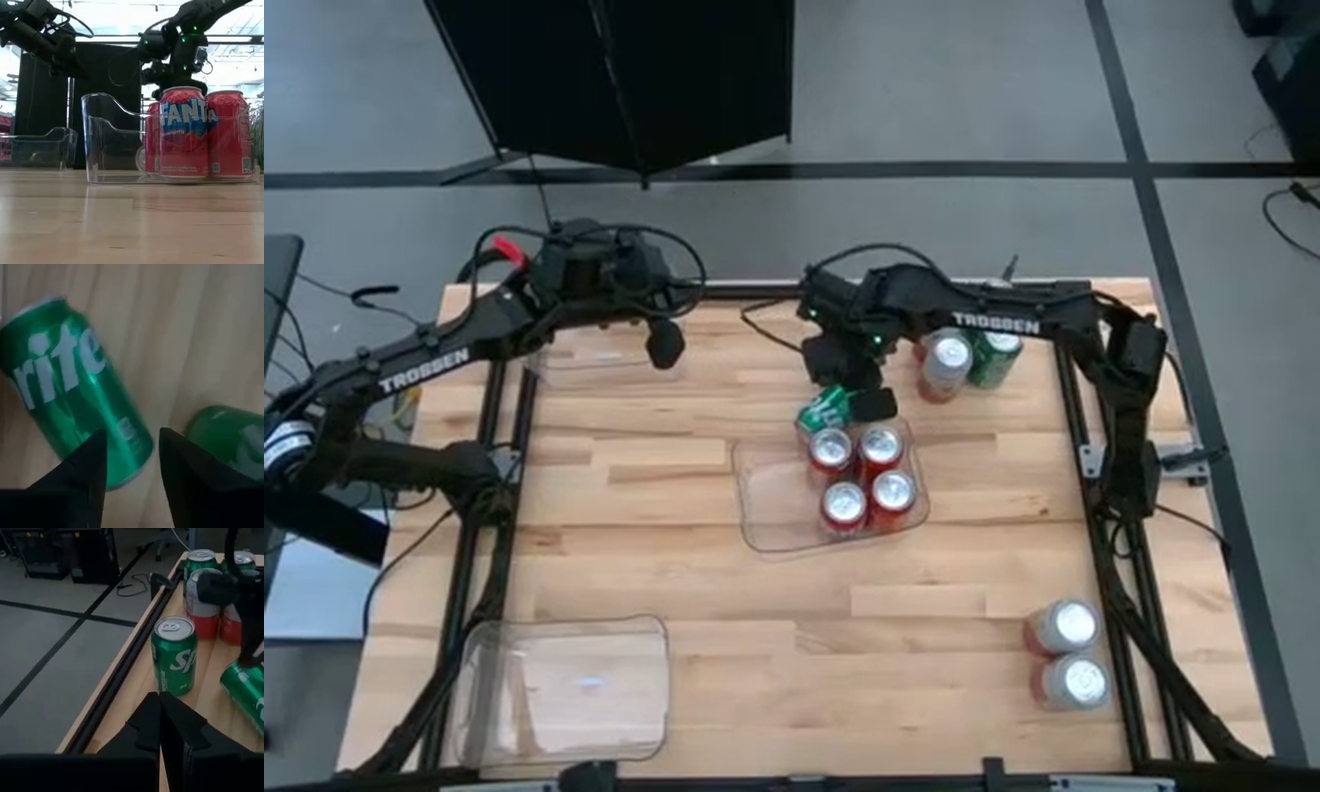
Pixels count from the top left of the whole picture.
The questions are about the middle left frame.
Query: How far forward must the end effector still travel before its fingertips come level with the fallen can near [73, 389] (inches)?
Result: 1.2 inches.
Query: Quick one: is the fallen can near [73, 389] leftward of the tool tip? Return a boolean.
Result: True
